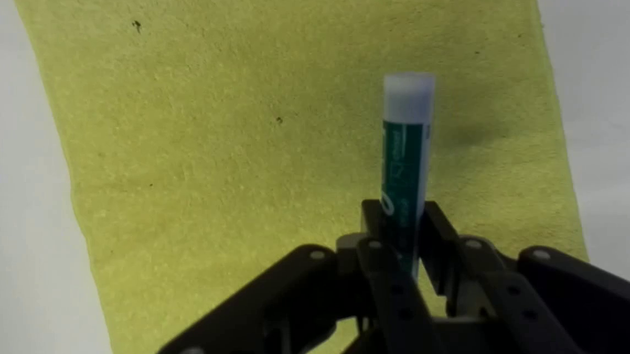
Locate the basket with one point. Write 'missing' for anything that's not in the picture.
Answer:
missing
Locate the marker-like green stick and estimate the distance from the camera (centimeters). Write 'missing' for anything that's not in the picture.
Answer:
(407, 172), 14.7 cm
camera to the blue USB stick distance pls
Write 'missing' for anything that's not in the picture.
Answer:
missing
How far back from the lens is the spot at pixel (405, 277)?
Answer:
Approximately 10.2 cm
